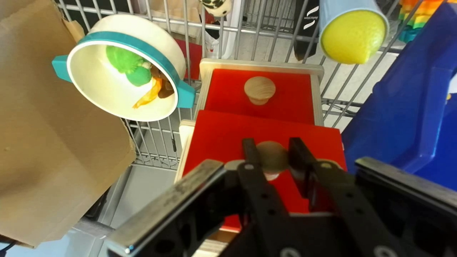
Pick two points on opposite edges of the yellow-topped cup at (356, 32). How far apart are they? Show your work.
Real size ≈ 4.6 cm
Edges: (321, 32), (387, 32)
Apparent size = 387 − 321 = 66 px
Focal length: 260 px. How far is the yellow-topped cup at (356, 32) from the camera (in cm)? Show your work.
Depth = focal length × real size ÷ apparent size = 260 × 4.6 ÷ 66 = 18.1 cm
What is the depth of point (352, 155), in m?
0.33
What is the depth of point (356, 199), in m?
0.10
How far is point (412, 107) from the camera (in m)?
0.22
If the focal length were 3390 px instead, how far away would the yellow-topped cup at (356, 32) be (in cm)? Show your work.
Depth = focal length × real size ÷ apparent size = 3390 × 4.6 ÷ 66 = 236.3 cm
